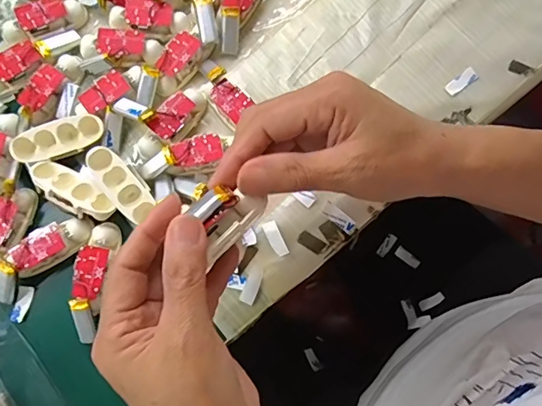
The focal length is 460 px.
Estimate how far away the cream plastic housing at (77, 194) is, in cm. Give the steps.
Edge pixels: (29, 166), (113, 214)
Physical size ≈ 6.8 cm
Size in pixels = sqrt((113 - 29)^2 + (214 - 166)^2) = 97 px
Depth = focal length * physical size / size in pixels = 460 * 6.8 / 97 = 32.2 cm
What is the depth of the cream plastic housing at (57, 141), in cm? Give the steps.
Edge pixels: (10, 154), (103, 123)
Physical size ≈ 7.1 cm
Size in pixels = sqrt((103 - 10)^2 + (154 - 123)^2) = 98 px
Depth = focal length * physical size / size in pixels = 460 * 7.1 / 98 = 33.3 cm
